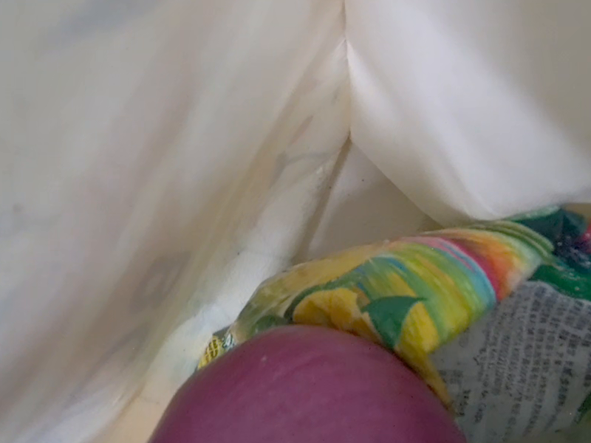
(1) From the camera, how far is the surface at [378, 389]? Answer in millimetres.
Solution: About 82 mm
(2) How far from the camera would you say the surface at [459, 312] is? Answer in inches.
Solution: About 4.3 in
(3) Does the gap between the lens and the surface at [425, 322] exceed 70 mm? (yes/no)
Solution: Yes
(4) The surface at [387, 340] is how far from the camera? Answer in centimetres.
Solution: About 10.2 cm
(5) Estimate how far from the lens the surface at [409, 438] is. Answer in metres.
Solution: About 0.079 m
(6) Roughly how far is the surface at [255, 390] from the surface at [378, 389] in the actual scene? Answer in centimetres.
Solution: About 2.0 cm
